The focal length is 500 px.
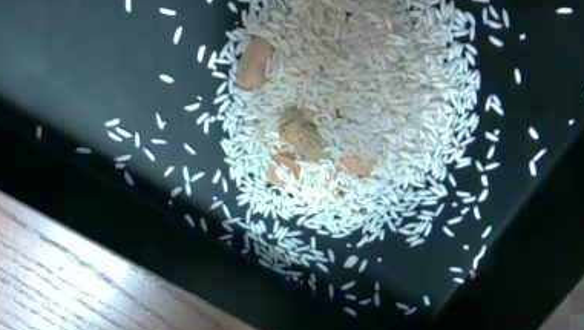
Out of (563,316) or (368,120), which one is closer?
(368,120)

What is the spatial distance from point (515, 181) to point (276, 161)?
10.4 centimetres

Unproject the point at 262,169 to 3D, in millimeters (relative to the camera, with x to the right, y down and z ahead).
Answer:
(-13, 2, 208)

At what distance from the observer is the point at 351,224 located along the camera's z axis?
219mm

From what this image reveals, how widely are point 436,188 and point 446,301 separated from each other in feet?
0.181

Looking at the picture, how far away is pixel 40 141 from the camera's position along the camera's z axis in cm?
19.5

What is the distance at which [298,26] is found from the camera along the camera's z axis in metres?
0.197

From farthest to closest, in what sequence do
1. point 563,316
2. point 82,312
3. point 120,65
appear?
point 563,316 > point 82,312 > point 120,65

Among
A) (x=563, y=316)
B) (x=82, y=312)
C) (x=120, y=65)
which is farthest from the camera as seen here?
(x=563, y=316)

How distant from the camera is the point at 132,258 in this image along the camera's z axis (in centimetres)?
17.0

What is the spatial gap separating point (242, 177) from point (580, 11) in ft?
0.489

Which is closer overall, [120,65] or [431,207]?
[120,65]

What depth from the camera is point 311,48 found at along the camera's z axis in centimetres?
19.9

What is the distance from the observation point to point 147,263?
17.3cm

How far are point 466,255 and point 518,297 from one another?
0.093ft

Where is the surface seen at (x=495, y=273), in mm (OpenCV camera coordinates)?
(88, 48, 224)

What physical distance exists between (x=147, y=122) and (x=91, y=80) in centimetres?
2.7

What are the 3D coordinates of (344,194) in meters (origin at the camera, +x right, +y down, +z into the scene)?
(0.021, 0.013, 0.213)

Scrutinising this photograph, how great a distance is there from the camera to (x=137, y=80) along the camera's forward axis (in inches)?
7.68

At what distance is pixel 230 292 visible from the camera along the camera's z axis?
19.0 centimetres

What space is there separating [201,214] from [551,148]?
0.151 metres

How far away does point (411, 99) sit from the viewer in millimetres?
208

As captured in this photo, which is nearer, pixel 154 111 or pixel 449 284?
pixel 154 111
